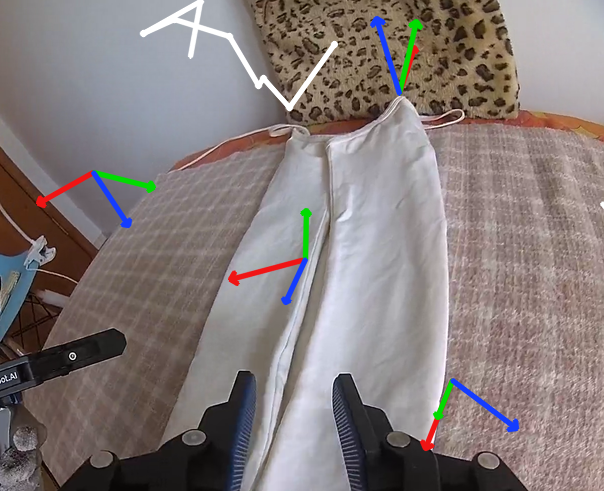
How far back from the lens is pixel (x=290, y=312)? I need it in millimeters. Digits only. 227
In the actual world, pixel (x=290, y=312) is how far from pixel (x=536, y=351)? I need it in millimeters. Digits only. 176
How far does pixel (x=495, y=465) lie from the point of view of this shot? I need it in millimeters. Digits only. 54
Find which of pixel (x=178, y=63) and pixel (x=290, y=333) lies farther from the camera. pixel (x=178, y=63)
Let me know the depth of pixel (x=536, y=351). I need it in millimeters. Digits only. 139
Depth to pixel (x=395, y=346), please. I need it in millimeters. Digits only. 175
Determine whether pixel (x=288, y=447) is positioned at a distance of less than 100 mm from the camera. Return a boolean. False
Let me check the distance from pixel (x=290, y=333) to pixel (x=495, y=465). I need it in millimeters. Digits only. 169
